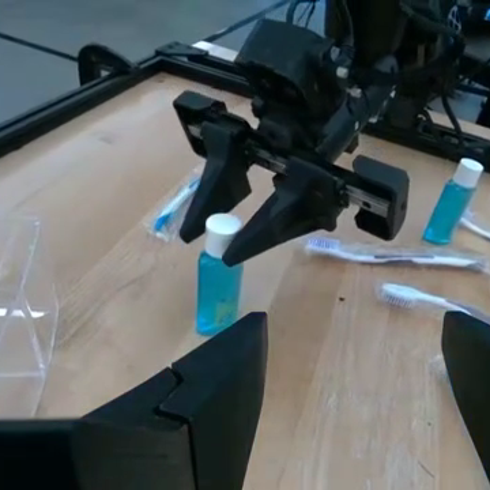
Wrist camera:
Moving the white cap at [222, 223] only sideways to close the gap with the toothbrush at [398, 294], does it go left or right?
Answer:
right
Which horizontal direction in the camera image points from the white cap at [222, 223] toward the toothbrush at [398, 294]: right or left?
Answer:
right
